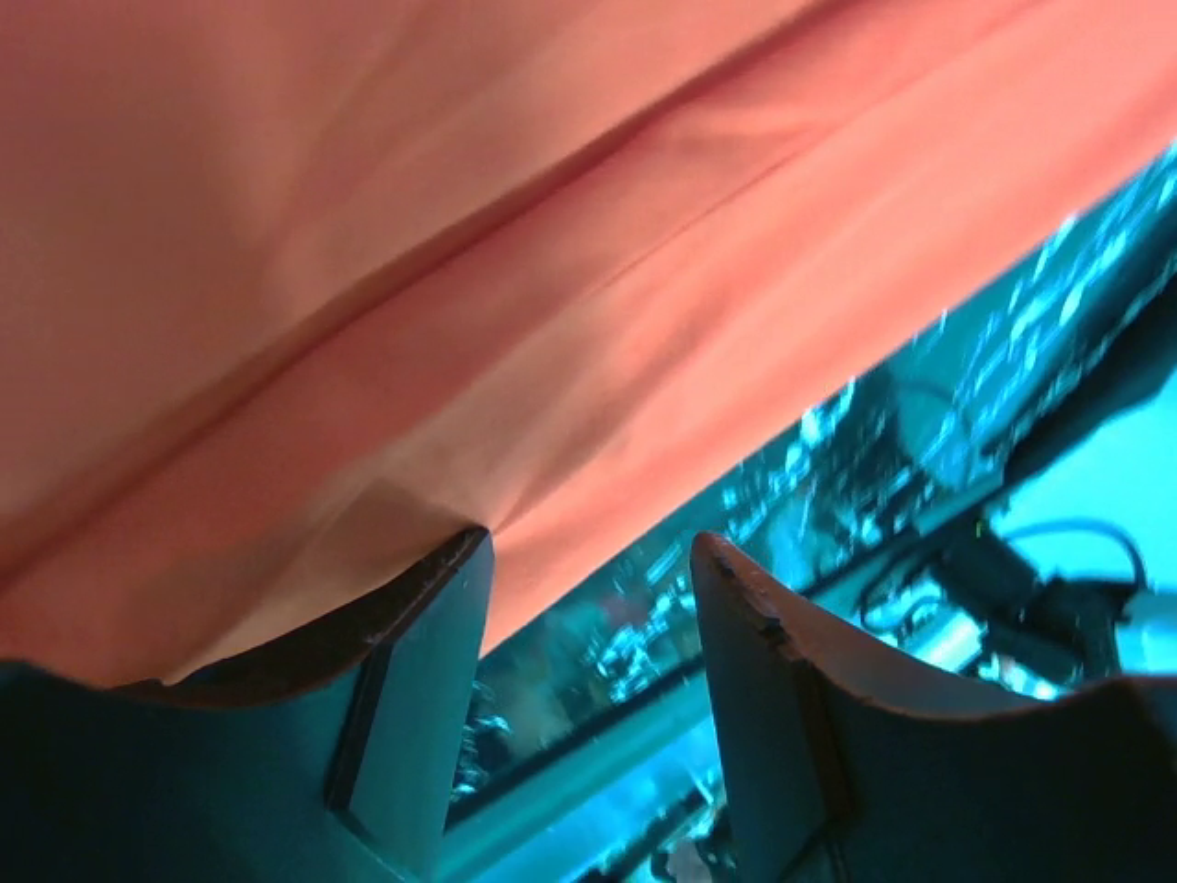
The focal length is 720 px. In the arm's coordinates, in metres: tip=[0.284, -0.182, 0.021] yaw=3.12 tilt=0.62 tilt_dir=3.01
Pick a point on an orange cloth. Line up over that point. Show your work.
Orange cloth: at (374, 276)
Going straight down, the gripper lands at: (551, 502)
Error right in the image ≈ -0.023 m
Error up in the image ≈ 0.071 m
Image right, in the arm's axes = (cos(yaw), sin(yaw)) = (cos(3.12), sin(3.12)) = (-1.000, 0.022)
Image up, in the arm's axes = (-sin(yaw), cos(yaw)) = (-0.022, -1.000)
Move = error right × image right + error up × image up = -0.023 × (-1.000, 0.022) + 0.071 × (-0.022, -1.000) = (0.021, -0.072) m
Goal = tip + move = (0.284, -0.182) + (0.021, -0.072) = (0.305, -0.254) m
Distance to move = √(0.021² + (-0.072)²) = 0.075 m
Lined up before the move (within 0.02 m)? 0.075 ≥ 0.02, so no
